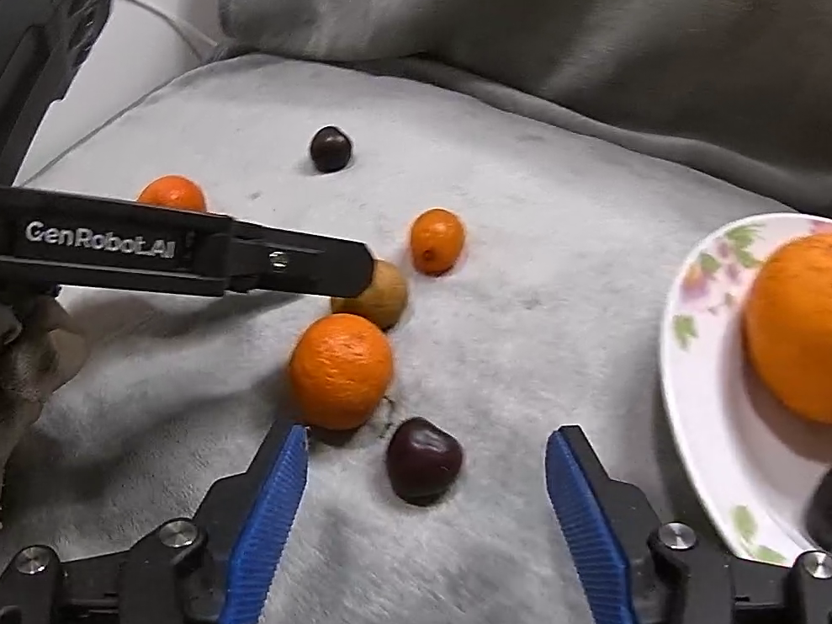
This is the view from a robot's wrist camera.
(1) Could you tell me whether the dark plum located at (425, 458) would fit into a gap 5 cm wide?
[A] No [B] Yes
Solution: B
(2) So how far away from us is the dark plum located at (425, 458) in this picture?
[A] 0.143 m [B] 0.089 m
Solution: A
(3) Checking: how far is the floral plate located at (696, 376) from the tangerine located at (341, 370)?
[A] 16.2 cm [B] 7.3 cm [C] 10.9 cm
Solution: C
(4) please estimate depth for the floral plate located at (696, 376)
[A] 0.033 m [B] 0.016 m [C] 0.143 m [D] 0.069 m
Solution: C
